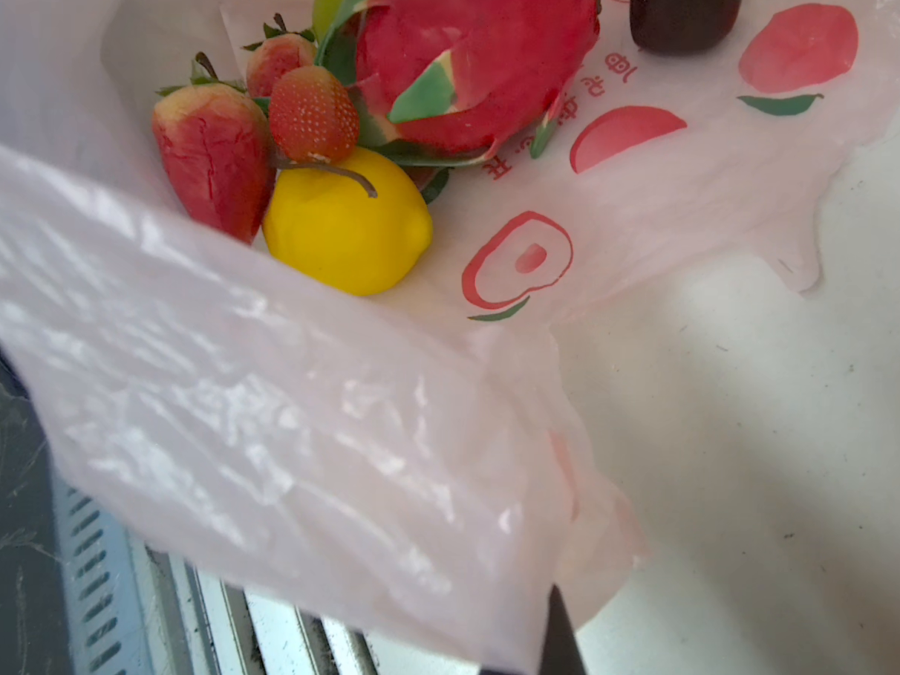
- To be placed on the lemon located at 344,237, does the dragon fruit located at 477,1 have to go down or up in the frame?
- down
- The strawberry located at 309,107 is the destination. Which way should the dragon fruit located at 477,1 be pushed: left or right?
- left
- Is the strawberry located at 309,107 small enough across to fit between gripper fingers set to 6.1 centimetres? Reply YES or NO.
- YES
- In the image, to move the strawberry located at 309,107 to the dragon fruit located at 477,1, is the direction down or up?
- up
